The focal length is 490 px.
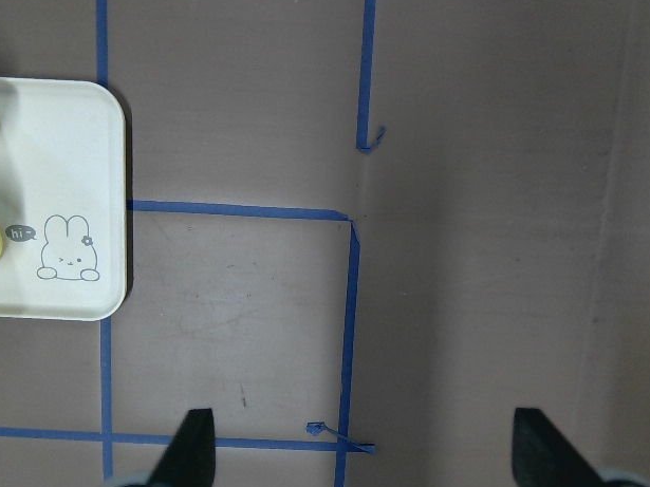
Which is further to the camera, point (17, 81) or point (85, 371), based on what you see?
point (85, 371)

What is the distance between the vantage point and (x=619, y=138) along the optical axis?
1.511 feet

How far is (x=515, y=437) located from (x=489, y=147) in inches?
14.29

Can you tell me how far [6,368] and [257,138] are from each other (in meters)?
0.339

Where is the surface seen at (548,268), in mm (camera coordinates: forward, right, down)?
(479, 219, 25)

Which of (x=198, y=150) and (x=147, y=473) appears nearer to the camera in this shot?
(x=198, y=150)

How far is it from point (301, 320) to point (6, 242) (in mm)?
291

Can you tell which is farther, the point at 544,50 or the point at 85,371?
the point at 85,371

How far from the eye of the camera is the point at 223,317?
0.485m

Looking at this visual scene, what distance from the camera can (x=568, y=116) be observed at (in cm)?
45.7

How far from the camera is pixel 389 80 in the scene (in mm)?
450

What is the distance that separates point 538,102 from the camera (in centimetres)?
45.4

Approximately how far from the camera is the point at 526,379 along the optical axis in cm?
49.8

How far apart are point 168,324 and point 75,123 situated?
208 millimetres

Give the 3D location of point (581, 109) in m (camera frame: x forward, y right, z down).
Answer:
(0.456, 0.241, -0.126)

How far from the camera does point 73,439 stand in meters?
0.503

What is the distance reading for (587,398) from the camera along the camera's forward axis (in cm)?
50.1

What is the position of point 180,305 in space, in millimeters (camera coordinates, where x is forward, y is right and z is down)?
(482, -142, 61)

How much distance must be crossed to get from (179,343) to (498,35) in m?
0.421

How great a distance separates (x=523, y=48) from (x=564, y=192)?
14.1 centimetres

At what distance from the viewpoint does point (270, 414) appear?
1.644 ft
